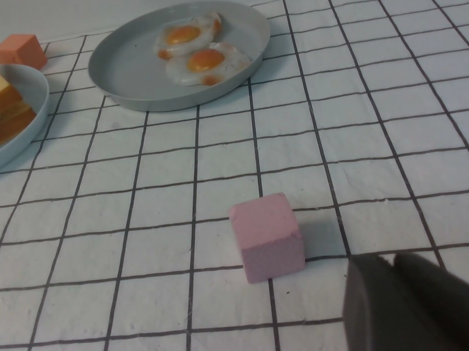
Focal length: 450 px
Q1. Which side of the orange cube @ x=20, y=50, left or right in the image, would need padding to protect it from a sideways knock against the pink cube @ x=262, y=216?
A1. Right.

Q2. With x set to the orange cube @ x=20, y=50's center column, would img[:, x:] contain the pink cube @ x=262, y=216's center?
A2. Yes.

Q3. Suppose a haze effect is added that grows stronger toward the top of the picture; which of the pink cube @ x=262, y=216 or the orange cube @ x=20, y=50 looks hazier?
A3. The orange cube.

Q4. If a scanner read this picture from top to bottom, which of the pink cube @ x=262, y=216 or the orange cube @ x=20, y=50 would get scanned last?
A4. The pink cube.

